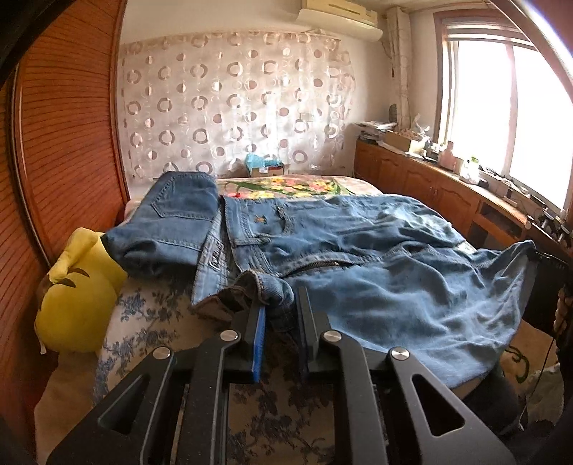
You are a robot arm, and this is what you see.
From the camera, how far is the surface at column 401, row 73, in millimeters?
1385
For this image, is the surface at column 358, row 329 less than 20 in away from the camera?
yes
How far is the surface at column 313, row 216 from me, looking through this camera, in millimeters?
393
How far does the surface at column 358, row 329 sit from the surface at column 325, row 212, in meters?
0.266
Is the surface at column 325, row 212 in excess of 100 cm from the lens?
no
